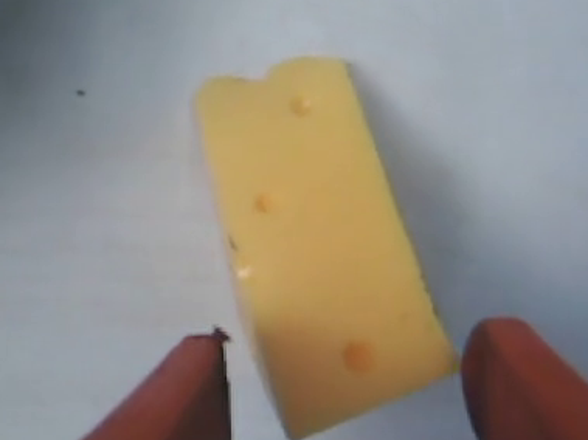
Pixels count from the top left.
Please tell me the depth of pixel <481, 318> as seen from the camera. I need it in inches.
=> 7.3 inches from the camera.
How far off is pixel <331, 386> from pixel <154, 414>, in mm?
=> They're about 41 millimetres apart.
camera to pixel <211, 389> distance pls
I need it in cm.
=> The camera is 10.5 centimetres from pixel <211, 389>.
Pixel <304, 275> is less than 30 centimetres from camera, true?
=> yes
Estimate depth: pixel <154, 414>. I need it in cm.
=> 9.4 centimetres, roughly.
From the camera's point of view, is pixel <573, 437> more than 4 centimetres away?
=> yes
